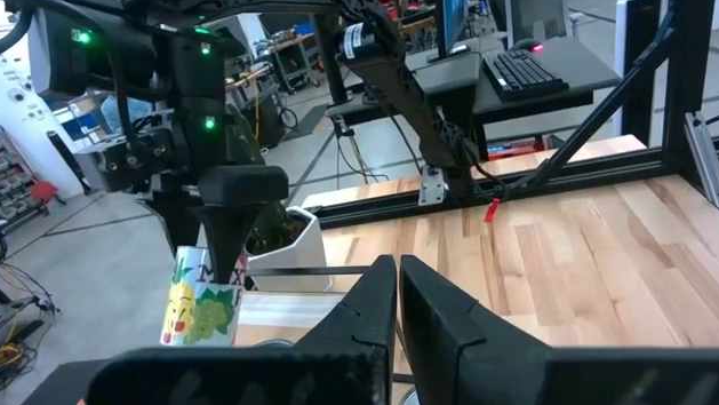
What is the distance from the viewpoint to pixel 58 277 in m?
3.282

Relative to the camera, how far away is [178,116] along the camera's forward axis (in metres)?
0.297

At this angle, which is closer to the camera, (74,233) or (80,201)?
(74,233)

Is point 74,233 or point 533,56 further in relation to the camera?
point 74,233

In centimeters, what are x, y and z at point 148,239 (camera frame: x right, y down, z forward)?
(-196.3, 34.5, 343.2)

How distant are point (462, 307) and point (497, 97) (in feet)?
3.538

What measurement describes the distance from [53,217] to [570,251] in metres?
6.267

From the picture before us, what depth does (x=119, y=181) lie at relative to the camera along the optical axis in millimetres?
267

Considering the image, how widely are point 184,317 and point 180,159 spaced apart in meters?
0.132

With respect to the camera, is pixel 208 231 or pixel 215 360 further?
pixel 208 231

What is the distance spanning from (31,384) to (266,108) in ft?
11.910

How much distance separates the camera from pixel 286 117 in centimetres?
519.7

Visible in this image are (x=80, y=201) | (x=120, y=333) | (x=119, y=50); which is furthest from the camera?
(x=80, y=201)

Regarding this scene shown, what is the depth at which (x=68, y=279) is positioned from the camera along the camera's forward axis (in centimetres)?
317.8

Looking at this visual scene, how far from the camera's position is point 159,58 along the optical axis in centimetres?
28.8

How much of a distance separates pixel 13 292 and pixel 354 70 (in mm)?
3772

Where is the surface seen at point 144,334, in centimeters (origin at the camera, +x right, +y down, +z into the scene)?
(-127.4, 78.3, 218.2)

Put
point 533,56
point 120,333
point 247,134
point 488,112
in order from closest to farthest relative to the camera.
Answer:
point 247,134 → point 488,112 → point 533,56 → point 120,333

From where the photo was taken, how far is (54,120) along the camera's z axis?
5.068 m

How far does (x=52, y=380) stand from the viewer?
2043 mm

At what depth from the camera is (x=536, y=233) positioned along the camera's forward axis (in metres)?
0.600

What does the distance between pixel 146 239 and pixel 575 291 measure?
3.723 meters

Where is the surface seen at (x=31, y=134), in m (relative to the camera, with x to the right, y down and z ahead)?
(-4.322, -0.897, 4.878)
